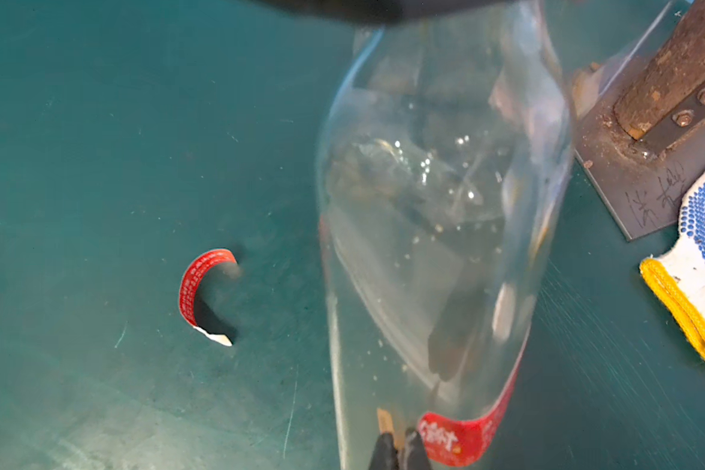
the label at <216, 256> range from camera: 10.1 inches
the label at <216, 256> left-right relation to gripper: left
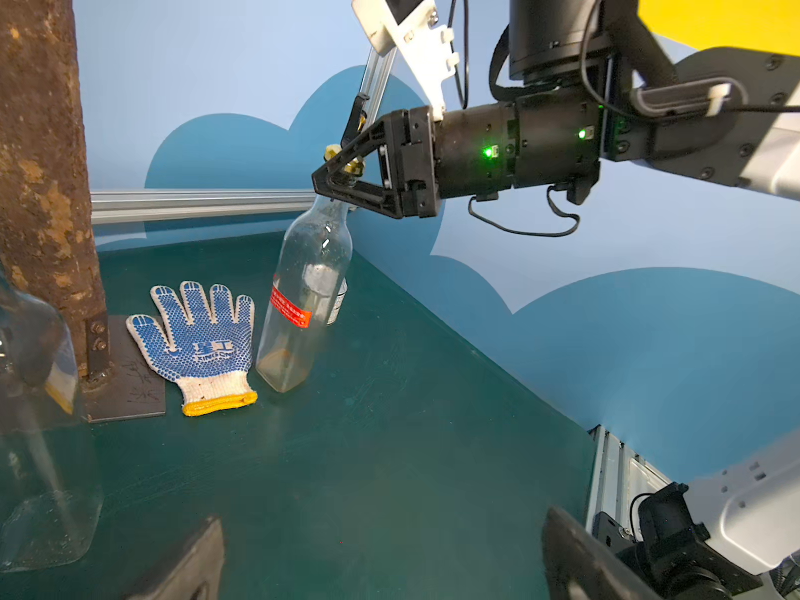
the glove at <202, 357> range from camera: 15.2 inches
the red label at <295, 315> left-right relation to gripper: left
